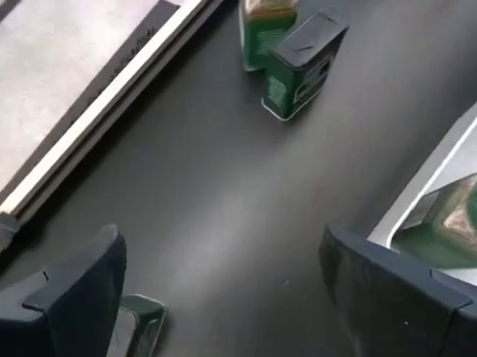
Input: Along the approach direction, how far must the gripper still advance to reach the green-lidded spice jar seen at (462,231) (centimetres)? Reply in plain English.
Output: Measured along the approach axis, the fingertips are short of the green-lidded spice jar seen at (462,231) by 7.5 centimetres.
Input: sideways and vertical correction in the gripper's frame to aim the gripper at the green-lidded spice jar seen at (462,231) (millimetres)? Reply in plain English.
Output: Aligning the claw with the green-lidded spice jar seen at (462,231) in the end effector's frame takes 142 millimetres to the right and 36 millimetres down.
